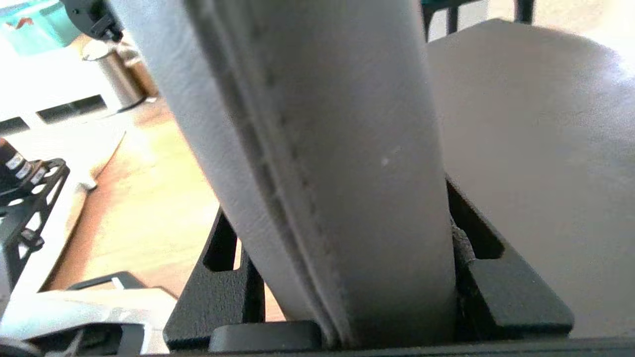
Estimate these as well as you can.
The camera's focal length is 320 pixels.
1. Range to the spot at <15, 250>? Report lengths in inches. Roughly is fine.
About 19 in from the camera.
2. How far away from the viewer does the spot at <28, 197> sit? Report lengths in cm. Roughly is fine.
Its depth is about 54 cm.
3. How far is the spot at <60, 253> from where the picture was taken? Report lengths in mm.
It's about 1083 mm away.
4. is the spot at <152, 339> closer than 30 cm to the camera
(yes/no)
no
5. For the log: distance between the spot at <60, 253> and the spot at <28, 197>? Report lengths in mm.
Roughly 698 mm.
